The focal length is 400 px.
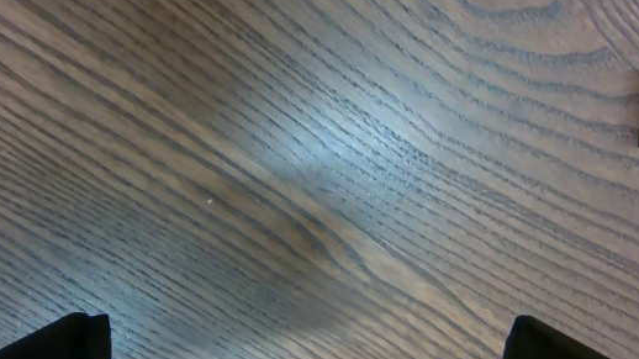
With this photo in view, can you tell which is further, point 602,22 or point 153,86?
point 602,22

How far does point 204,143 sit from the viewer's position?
149 millimetres

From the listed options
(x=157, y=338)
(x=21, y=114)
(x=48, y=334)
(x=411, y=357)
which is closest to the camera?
(x=48, y=334)

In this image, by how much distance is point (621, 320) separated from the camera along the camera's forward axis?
0.200 m

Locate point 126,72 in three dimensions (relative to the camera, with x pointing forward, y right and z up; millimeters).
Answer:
(140, -69, 38)

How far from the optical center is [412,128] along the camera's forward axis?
0.165 m

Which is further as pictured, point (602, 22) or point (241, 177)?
point (602, 22)

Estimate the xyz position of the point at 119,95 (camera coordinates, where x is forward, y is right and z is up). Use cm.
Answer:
(14.0, -7.2, 3.0)

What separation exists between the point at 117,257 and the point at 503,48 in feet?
0.569

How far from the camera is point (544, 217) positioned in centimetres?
18.3

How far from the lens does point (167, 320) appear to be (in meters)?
0.155

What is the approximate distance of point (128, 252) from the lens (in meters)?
0.149

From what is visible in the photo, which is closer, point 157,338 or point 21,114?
point 21,114

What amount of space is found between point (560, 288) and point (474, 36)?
4.77 inches

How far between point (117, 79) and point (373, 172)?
10.2 cm

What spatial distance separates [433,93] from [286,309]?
0.106 metres

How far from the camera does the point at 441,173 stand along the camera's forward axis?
0.170 meters

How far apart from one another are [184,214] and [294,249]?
46 mm

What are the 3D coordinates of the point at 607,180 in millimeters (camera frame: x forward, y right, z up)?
(187, 128, -1)

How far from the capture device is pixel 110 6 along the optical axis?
5.36 inches

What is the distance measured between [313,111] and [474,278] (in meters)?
0.103

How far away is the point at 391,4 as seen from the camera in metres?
0.156

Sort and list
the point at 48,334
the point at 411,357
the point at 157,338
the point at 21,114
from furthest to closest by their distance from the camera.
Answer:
the point at 411,357 > the point at 157,338 > the point at 21,114 > the point at 48,334
